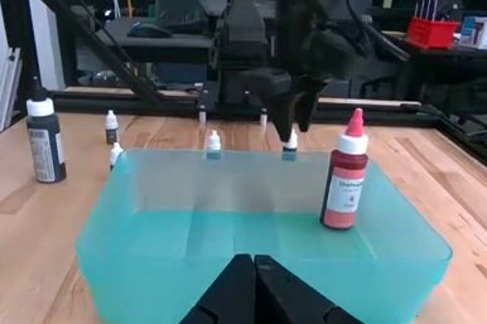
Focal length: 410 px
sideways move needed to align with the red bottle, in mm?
right 114
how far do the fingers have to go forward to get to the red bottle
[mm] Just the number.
273
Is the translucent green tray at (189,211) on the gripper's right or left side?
left
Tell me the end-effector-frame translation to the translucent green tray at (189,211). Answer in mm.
left 39, down 110 and forward 313
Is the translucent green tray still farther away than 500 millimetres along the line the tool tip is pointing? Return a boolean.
false
